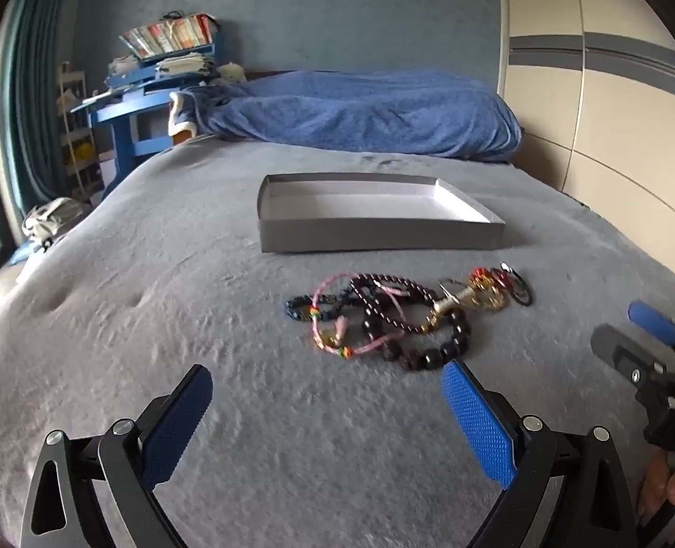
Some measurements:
Question: how far away is the wide bed seen at (188, 267) from the camera in this shot
I need it in inches.
Answer: ~10.1 in.

Question: Pixel (312, 177) vs pixel (164, 276): how much deeper into the scene is the first? I need it in inches.
Answer: ~7.2 in.

Question: So how far away from us is the shallow grey box seen at (374, 237) in this picture? I need it in inches.
Answer: ~11.3 in.

Question: Is pixel (449, 266) set back farther from the camera than the rumpled blue blanket seen at (365, 109)? Yes or no?
Answer: No.

Question: What's the distance from my viewpoint to pixel (218, 290)? I need it in inches.
Answer: ~9.1 in.

